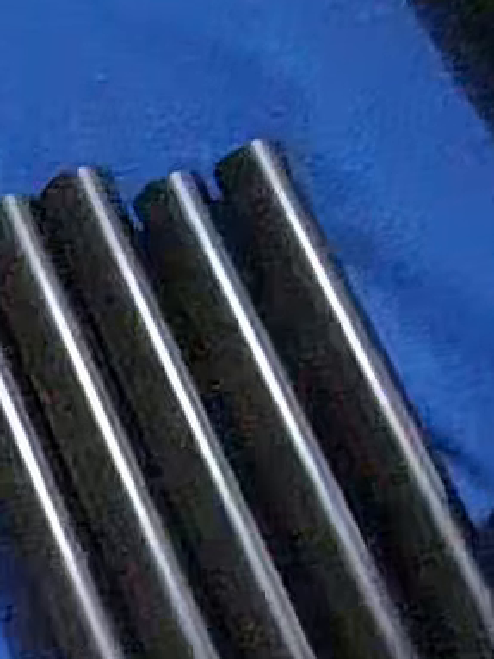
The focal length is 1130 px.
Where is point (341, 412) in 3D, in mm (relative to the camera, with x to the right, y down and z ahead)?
(29, 25, 344)

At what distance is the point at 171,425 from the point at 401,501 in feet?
0.243

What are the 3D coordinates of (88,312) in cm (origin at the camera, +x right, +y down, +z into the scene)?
(-5.0, -0.5, 36.1)

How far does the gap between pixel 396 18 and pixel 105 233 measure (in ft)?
0.419

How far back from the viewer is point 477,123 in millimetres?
384

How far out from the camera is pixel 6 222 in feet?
1.212

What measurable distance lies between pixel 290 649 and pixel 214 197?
0.144 m

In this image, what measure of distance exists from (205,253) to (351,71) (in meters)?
0.091

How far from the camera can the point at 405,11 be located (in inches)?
15.56

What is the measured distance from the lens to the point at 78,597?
1.104 ft

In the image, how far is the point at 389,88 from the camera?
1.296 ft

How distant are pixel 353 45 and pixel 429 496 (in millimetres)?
163

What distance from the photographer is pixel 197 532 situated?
13.44 inches

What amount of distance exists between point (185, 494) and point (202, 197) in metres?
0.096

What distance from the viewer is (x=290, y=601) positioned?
330 mm

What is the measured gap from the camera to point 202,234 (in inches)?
14.26

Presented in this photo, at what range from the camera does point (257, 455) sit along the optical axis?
1.127 feet

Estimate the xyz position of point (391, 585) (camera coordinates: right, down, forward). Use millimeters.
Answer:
(42, 75, 328)
